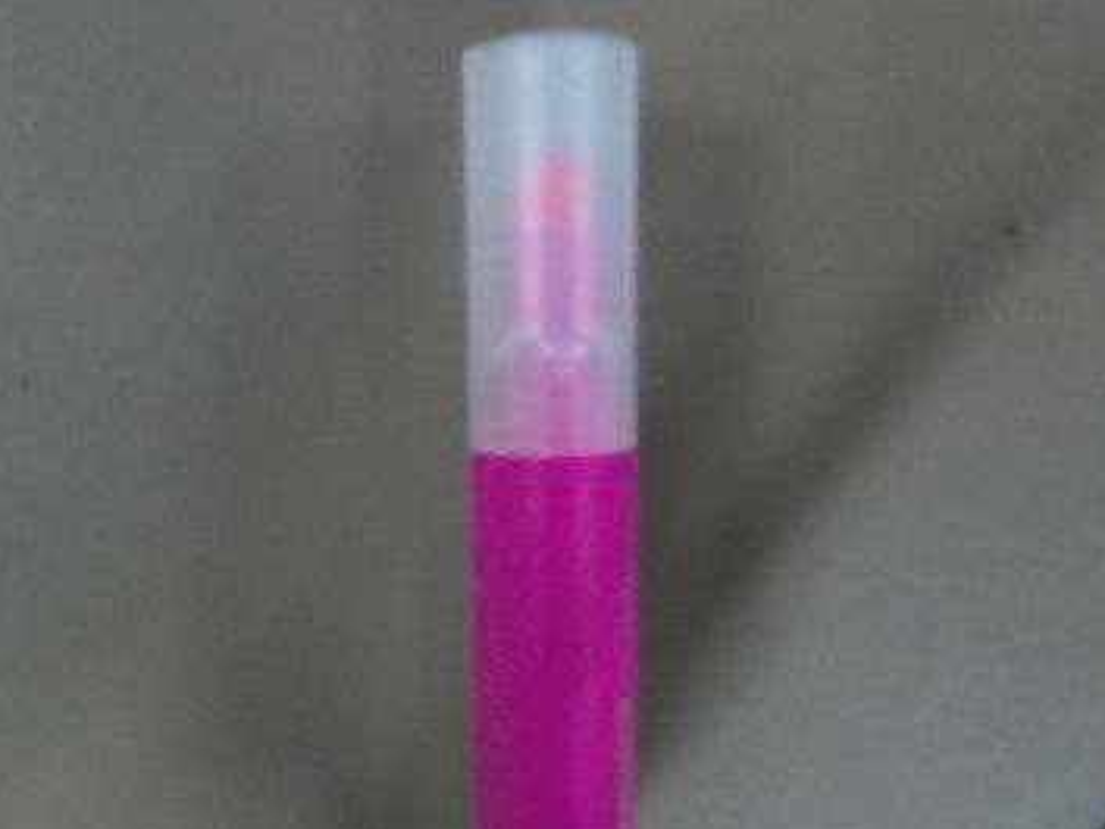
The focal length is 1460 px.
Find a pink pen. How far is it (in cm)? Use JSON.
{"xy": [552, 98], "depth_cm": 13.1}
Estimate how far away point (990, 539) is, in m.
0.156
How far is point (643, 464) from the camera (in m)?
0.156
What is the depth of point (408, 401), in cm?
15.5
